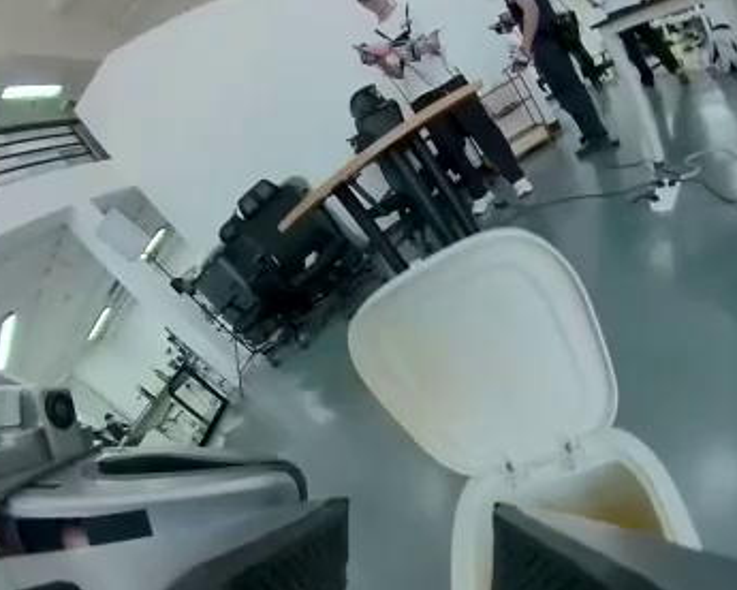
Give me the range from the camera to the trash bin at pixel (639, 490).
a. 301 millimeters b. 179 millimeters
b
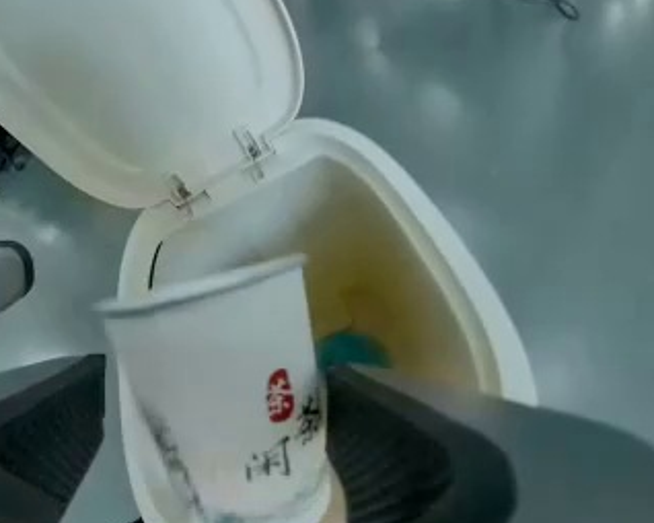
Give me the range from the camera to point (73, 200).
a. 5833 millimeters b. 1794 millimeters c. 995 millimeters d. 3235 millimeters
c
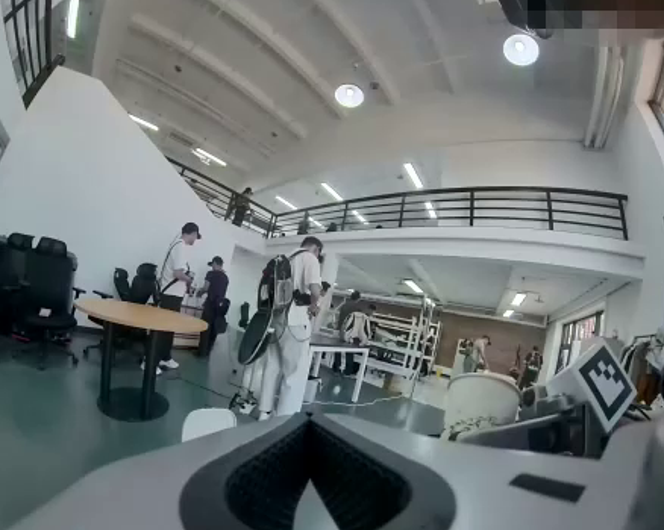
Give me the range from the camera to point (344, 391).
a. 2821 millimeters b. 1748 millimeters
a
